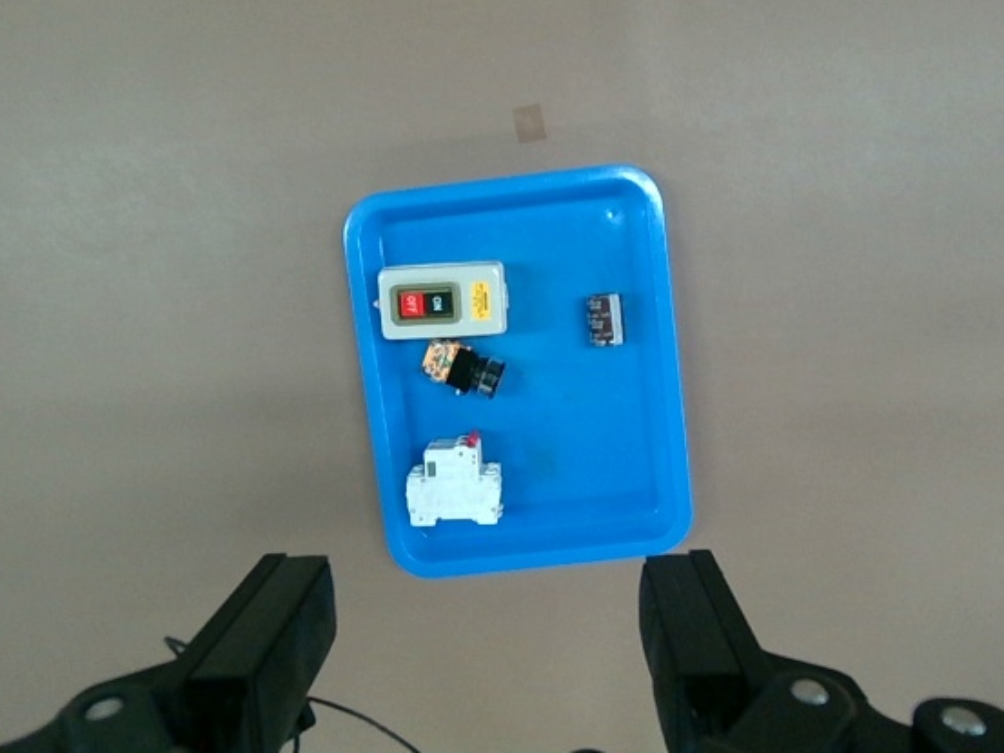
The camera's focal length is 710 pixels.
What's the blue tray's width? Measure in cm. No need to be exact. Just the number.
26

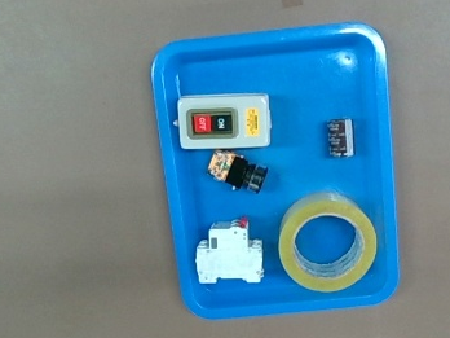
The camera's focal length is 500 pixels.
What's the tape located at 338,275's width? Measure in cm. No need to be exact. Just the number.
12

